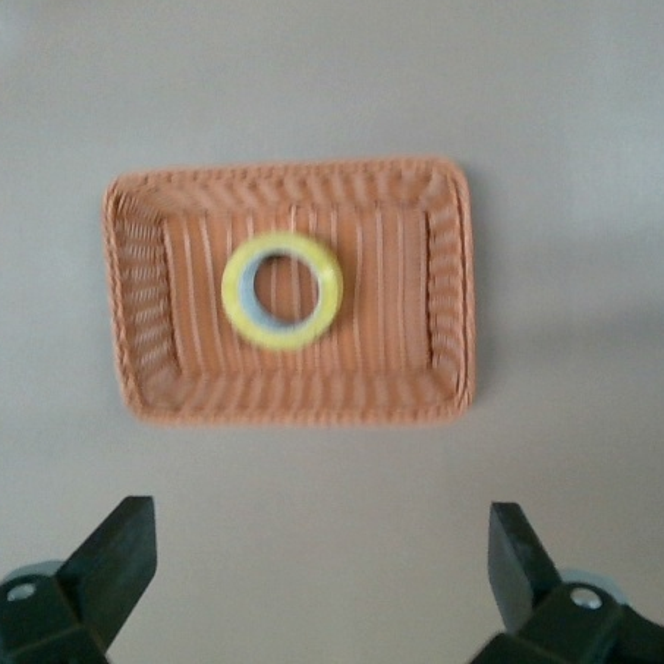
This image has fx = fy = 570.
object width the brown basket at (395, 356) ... 24 cm.
